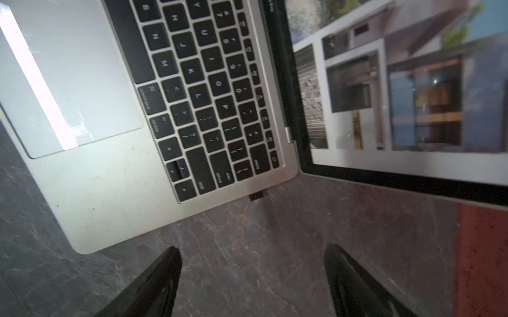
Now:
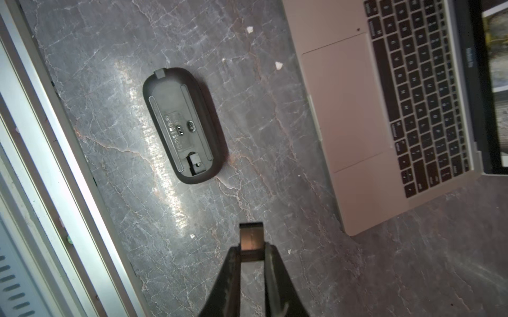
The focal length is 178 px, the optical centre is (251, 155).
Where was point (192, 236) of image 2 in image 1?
out of view
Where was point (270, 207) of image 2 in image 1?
out of view
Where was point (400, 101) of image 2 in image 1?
[152, 50]
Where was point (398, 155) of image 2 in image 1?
[157, 138]
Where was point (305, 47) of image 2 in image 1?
out of view
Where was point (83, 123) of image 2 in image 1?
out of view
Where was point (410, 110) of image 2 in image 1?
[173, 68]
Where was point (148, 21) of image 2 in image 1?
out of view
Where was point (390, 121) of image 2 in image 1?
[138, 82]
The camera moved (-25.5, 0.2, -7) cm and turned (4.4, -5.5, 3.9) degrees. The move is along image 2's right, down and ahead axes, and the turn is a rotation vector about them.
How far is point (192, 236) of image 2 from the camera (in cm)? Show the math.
Match in image 1: out of view, so can't triangulate
Estimated depth ≈ 21.5 cm
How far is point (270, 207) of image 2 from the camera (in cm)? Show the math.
Match in image 1: out of view, so can't triangulate
Estimated depth ≈ 22.4 cm
